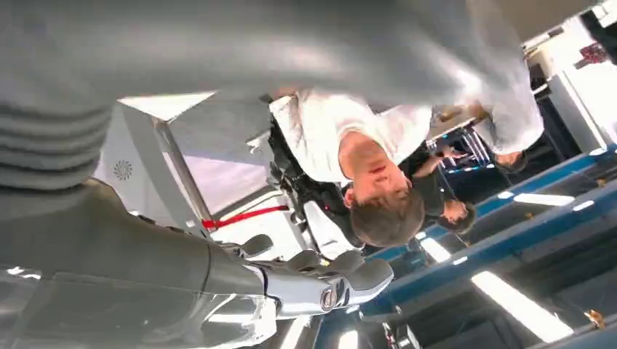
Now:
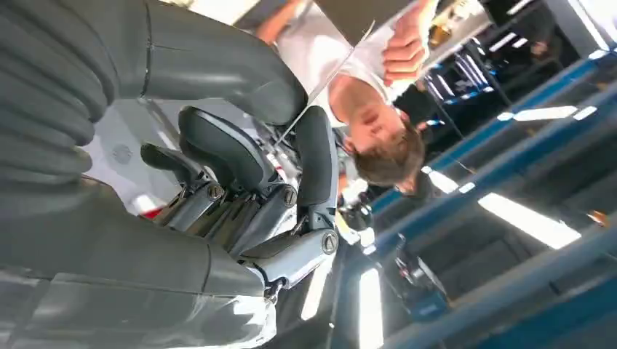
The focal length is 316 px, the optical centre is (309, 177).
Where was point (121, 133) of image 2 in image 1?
[126, 149]
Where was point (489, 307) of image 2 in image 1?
out of view
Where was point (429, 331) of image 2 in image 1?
out of view
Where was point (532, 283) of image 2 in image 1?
out of view
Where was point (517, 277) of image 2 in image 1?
out of view
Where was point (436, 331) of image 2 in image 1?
out of view
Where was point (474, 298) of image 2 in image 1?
out of view
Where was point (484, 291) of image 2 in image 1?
out of view
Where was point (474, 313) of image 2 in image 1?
out of view
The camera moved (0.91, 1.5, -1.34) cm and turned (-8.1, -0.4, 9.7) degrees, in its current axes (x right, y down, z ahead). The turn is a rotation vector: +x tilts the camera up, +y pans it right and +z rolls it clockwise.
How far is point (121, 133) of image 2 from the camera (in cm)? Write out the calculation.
Same point in image 1: (126, 149)
Lens distortion: small
Without the rotation = (126, 149) rotated by (8.1, 0.4, -9.7) degrees = (120, 135)
Parallax in y = 135 - 133 = 2 px, too small to triangulate
Depth by eye ≈ 134.7 cm
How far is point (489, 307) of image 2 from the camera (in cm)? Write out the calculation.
Same point in image 1: out of view, so can't triangulate
Depth by eye ≈ 225.9 cm
